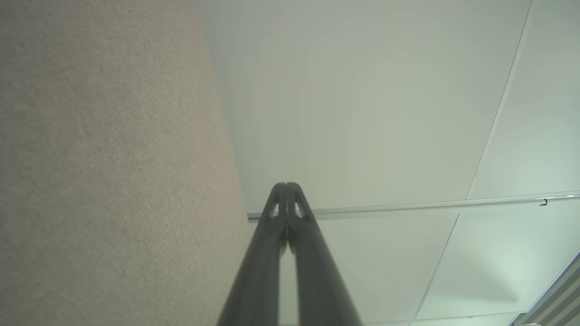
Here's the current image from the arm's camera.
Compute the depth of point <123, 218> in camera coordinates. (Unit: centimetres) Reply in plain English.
The depth of point <123, 218> is 18 cm.
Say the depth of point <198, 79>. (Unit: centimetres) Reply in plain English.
The distance from the camera to point <198, 79> is 33 cm.
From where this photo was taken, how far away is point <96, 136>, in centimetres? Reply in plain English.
The camera is separated from point <96, 136> by 16 cm.
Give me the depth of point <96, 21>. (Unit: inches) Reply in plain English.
The depth of point <96, 21> is 6 in.
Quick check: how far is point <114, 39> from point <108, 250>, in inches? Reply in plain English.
The distance separating point <114, 39> and point <108, 250> is roughly 7 in.
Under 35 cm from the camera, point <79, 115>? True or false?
true
